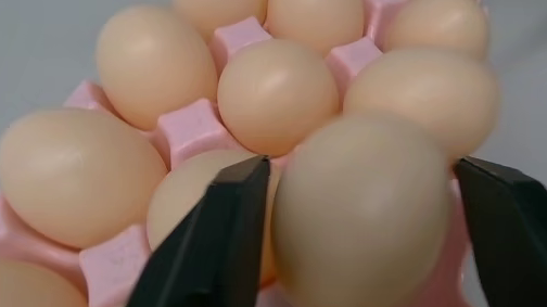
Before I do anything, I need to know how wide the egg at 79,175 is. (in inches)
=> roughly 1.6 in
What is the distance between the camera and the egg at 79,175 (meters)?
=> roughly 0.111 m
